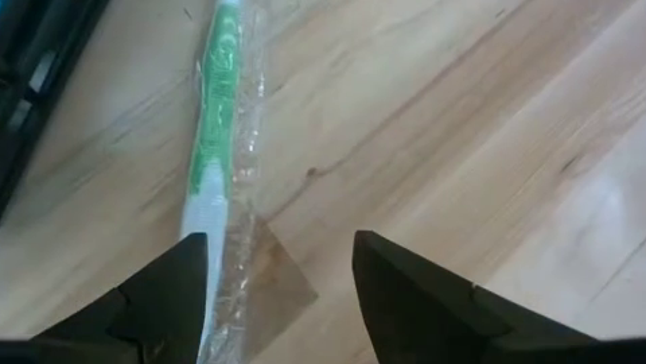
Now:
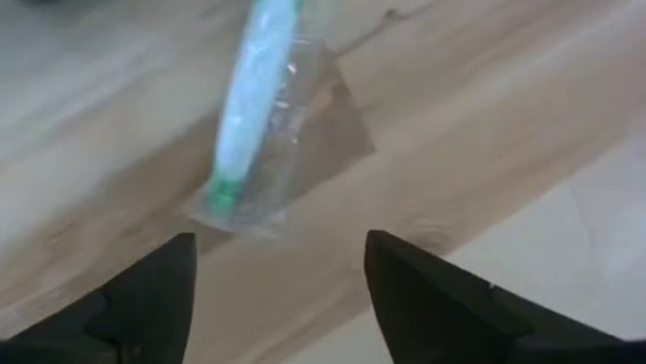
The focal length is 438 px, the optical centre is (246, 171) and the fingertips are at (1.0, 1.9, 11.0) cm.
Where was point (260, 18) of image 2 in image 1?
[195, 211]
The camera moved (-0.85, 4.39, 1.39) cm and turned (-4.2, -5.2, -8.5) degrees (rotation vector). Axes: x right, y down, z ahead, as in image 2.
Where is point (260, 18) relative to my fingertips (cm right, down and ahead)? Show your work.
Match in image 1: (195, 211)
Lens distortion: small
Without the rotation = (195, 211) rotated by (4.2, 5.2, 8.5) degrees = (232, 174)
Disparity in y = 174 − 18 = 156 px
Pixels from centre = 174 − 171 = 3 px
Depth = (focal length × move down − pixels from centre × move ahead) / disparity = (438 × 4.39 − 3 × 1.39) / 156 = (1922.82 − 4.17) / 156 = 1918.65 / 156 = 12.3 cm
Right of the camera = (x − centre x) × depth / focal length = (260 − 246) × 12.3 / 438 = 0.4 cm
Down from the camera = (y − centre y) × depth / focal length = (18 − 171) × 12.3 / 438 = -4.3 cm
Offset = (right, down, depth) − fingertips = (0.4, -4.3, 12.3) − (1.0, 1.9, 11.0) = (-0.6, -6.2, 1.3) cm
Would closing now pinch that exact spot? no
